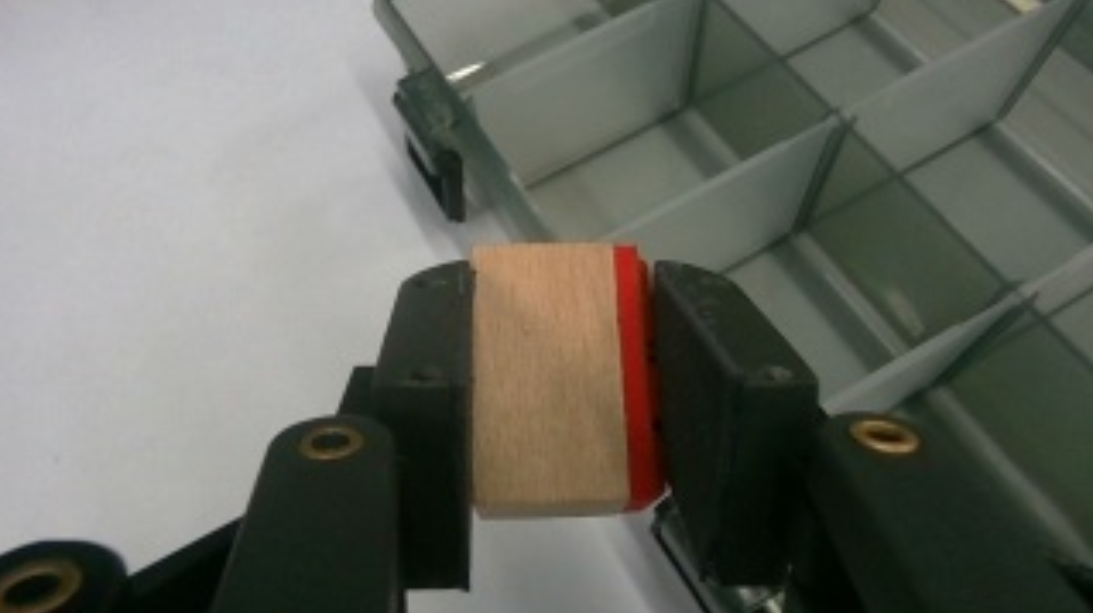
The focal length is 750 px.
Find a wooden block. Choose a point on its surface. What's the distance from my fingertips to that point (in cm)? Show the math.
Where the fingertips would meet: pixel (568, 385), depth ≈ 11.2 cm
Wooden block: pixel (563, 443), depth ≈ 9.3 cm
Ahead = object depth - fingertip depth = 9.3 - 11.2 = -1.9 cm
Right of the fingertips ≈ -0.2 cm
Down from the fingertips ≈ 0.6 cm
Distance = √(ahead² + right² + down²) = √((-1.9)² + (-0.2)² + 0.6²) = 2.0 cm
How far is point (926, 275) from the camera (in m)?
0.149
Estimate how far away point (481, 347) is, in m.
0.097
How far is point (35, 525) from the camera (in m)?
0.176
